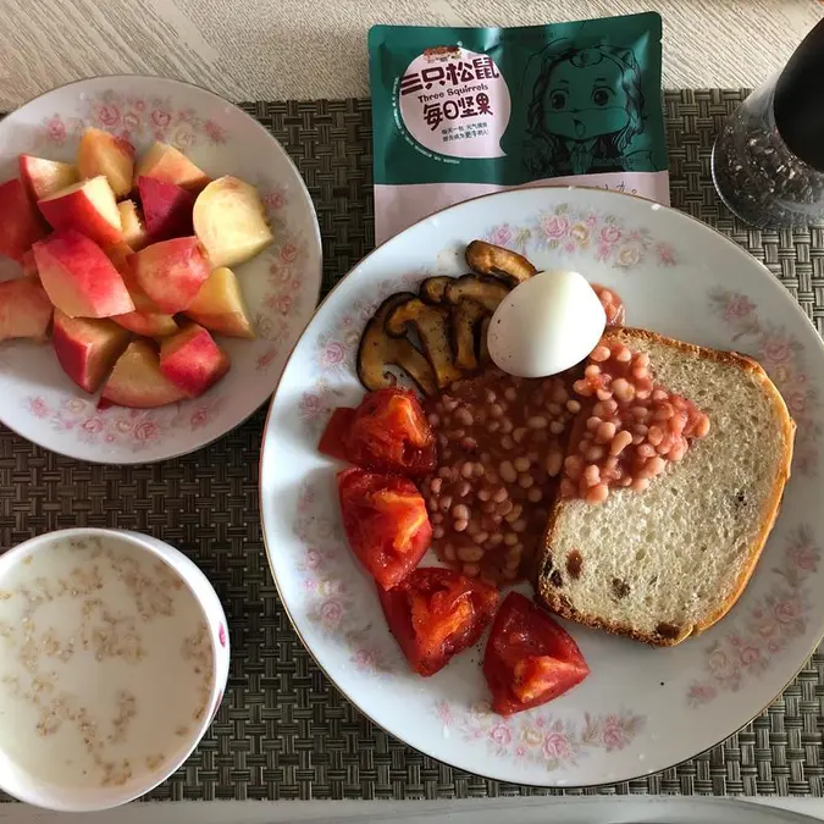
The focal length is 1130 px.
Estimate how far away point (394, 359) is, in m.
0.48
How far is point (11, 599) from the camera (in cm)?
44.7
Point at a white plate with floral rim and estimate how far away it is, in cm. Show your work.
Position in the image: (626, 675)
Edges: (480, 773), (675, 211)
Size in pixels = √((675 - 480)² + (773 - 211)²) = 595 px
Actual size ≈ 24.9 cm
Depth = focal length × actual size / size in pixels = 1130 × 24.9 / 595 = 47.3 cm
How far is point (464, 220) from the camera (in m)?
0.48
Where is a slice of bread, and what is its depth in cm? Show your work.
Position in the image: (680, 509)
Edges: (604, 629), (761, 368)
Size in pixels = √((761 - 604)² + (629 - 368)²) = 305 px
Actual size ≈ 12.7 cm
Depth = focal length × actual size / size in pixels = 1130 × 12.7 / 305 = 47.1 cm
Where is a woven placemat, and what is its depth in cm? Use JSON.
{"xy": [226, 537], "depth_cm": 50.0}
